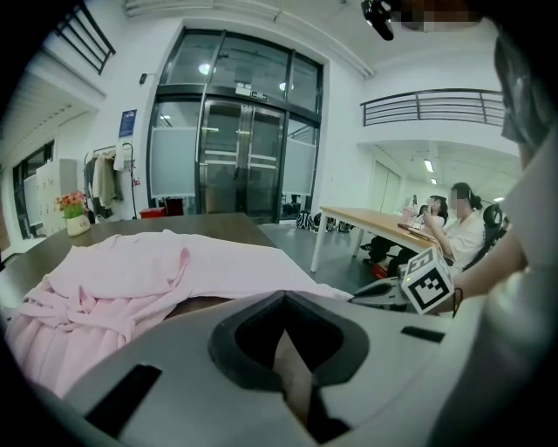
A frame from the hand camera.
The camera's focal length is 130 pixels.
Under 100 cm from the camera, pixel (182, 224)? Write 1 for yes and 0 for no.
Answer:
1
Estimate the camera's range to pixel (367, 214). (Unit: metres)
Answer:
1.172 m
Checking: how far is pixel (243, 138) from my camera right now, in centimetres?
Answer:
218.1 cm
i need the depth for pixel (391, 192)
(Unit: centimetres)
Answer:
482.1 cm
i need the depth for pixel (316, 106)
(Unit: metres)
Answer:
2.560 m
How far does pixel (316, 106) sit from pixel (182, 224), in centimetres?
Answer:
385.8 cm
